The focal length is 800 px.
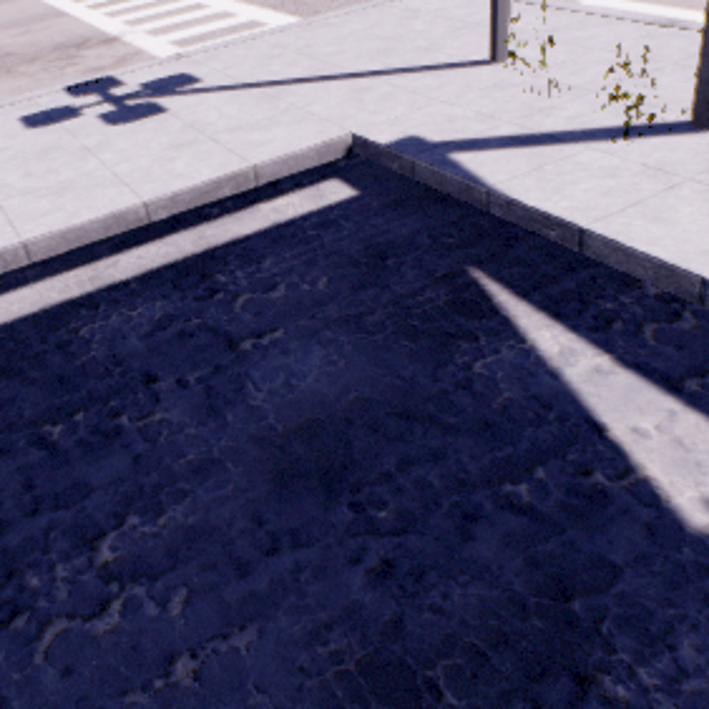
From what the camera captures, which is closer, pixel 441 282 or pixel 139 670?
pixel 139 670

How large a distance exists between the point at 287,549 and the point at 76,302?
3.73m

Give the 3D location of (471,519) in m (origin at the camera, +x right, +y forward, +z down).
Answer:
(0.74, 5.29, 1.06)

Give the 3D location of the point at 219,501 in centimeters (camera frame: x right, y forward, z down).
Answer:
(-94, 552, 101)

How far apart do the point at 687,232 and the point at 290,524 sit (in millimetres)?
3788

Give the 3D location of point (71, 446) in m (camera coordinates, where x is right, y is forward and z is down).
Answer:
(-2.17, 6.03, 0.69)

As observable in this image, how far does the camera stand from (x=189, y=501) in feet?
18.2

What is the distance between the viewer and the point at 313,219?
853cm

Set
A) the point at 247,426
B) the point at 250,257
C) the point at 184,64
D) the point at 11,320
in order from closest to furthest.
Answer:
the point at 247,426
the point at 11,320
the point at 250,257
the point at 184,64

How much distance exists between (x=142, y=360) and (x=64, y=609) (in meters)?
2.44

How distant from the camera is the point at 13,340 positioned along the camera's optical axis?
23.5 ft

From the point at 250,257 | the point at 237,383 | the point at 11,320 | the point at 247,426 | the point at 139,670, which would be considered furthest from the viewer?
the point at 250,257

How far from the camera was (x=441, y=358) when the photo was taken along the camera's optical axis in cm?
659

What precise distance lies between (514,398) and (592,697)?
2.35 meters

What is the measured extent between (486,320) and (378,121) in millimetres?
3387

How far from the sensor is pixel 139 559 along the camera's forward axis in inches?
204

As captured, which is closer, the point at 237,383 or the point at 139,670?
the point at 139,670

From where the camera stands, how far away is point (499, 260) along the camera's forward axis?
25.2 feet

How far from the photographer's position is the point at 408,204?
28.4 feet

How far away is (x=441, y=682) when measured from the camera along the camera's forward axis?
4426 mm

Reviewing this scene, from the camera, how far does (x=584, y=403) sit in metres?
6.08

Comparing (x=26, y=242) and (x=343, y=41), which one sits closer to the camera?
(x=26, y=242)

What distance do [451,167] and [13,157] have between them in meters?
5.44
